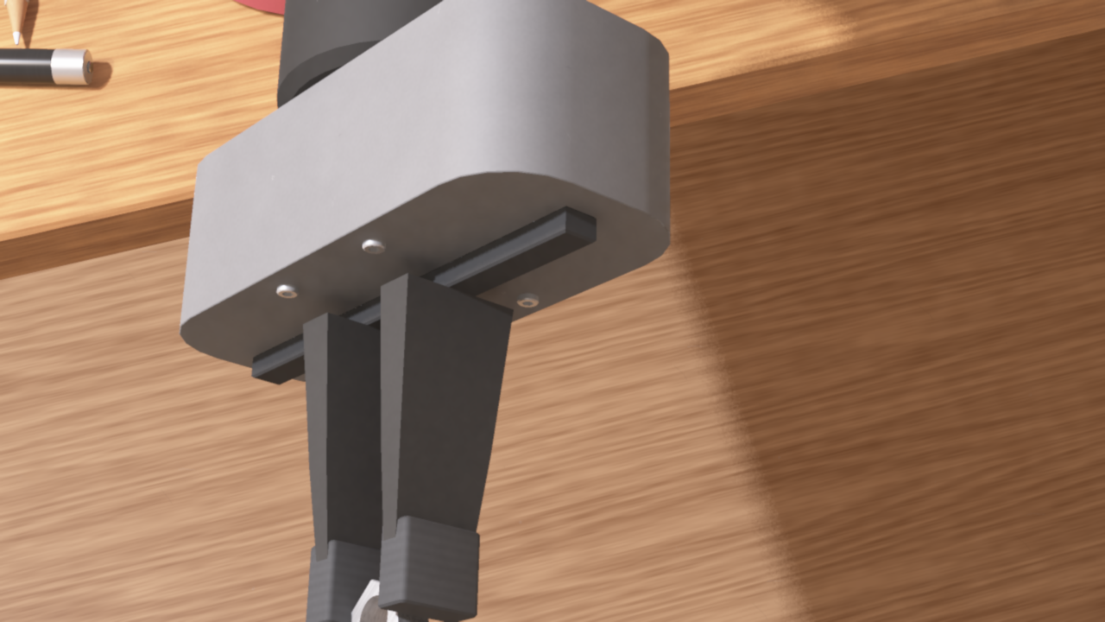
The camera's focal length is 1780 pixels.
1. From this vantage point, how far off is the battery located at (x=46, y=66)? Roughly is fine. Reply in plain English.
The battery located at (x=46, y=66) sits about 28 inches away.
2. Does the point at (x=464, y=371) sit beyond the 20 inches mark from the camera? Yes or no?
no
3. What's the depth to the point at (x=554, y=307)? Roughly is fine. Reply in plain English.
It's roughly 65 inches from the lens.
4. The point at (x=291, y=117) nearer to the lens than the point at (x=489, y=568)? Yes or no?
yes
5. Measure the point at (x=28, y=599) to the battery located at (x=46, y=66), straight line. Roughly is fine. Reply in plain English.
Straight line: 36 inches.
